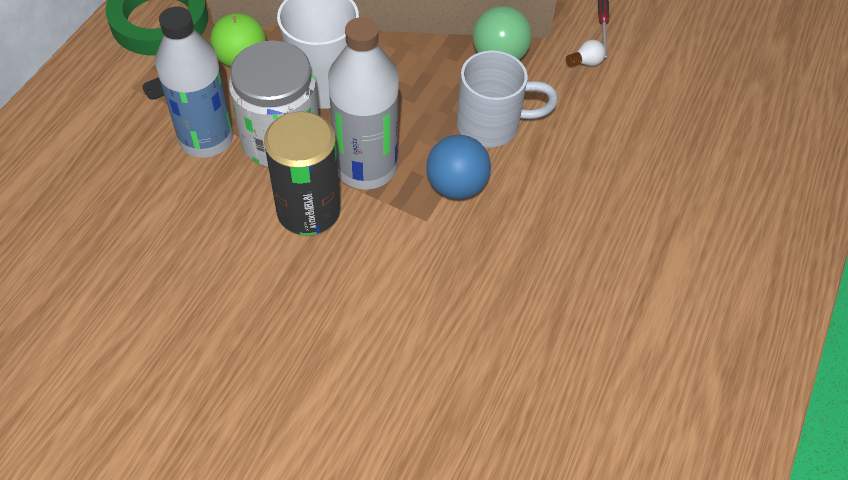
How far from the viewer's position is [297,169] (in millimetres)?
846

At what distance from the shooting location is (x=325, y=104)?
102.8cm

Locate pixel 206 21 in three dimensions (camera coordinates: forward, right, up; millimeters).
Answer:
(1096, -257, 258)

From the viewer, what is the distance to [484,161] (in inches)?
36.76

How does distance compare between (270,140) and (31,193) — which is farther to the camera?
(31,193)

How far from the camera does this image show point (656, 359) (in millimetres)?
880

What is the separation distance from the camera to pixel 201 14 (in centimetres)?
107.6

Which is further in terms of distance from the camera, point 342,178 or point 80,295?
point 342,178

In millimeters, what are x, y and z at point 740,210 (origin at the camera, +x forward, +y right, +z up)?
(978, 334, 31)

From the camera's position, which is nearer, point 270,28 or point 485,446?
point 485,446

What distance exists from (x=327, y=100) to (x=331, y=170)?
172mm

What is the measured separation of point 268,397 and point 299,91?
0.30 metres

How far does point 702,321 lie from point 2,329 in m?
0.67

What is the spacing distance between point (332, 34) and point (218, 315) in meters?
0.34

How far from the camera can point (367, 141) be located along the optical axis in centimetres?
91.0

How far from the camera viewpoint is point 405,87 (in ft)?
3.47

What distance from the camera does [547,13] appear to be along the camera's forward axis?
42.28 inches
